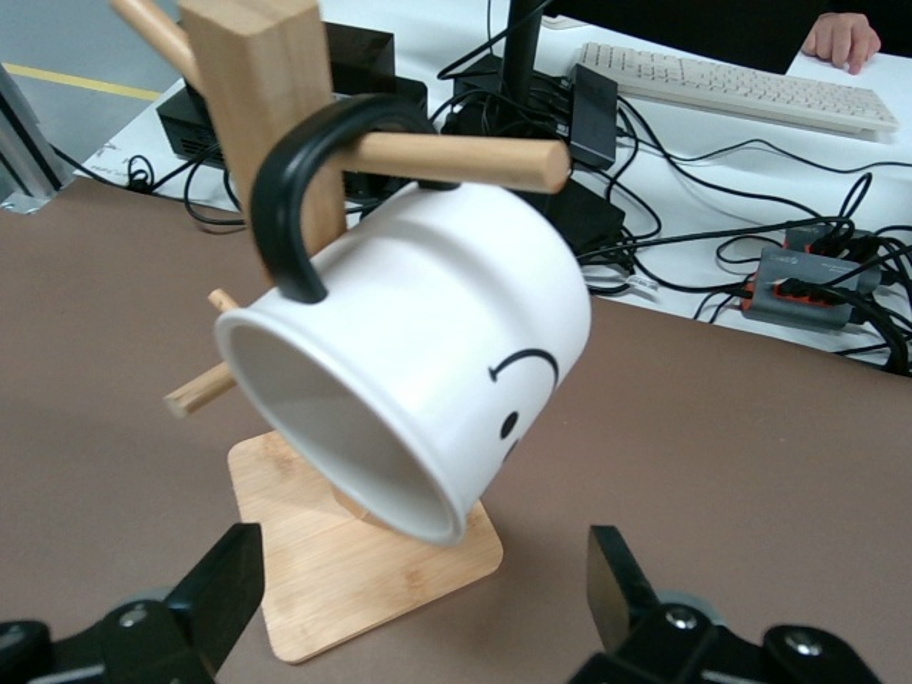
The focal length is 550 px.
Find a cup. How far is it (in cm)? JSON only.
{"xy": [403, 352], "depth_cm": 13.4}
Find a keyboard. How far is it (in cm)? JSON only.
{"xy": [714, 86], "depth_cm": 76.8}
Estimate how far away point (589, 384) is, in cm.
48.1
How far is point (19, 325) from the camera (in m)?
0.476
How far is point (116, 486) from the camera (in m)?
0.400
